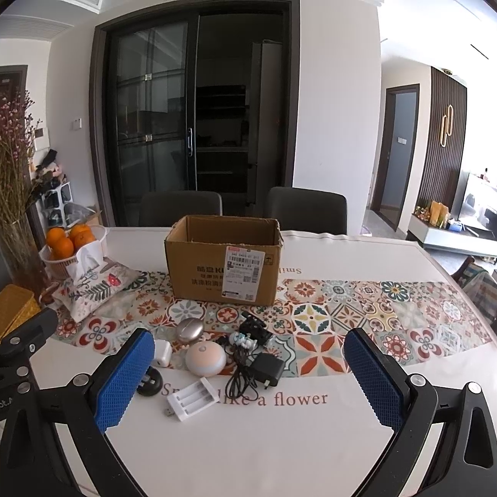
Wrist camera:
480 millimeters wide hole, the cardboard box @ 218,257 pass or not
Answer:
yes
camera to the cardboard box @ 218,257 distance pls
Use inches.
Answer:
approximately 18.3 inches
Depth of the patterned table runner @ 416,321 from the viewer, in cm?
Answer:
approximately 47.2 centimeters
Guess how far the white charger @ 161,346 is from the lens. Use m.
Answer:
approximately 0.388 meters
